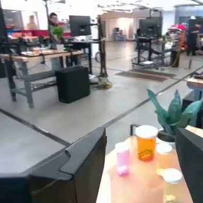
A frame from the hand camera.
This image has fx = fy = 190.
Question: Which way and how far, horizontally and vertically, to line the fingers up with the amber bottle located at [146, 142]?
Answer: right: 1.1 inches; down: 6.2 inches

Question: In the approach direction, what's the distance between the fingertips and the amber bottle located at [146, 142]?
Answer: 10.0 inches

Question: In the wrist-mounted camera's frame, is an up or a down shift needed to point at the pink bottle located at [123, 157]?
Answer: down

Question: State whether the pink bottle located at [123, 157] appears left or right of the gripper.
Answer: left

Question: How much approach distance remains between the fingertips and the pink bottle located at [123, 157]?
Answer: 8.2 inches

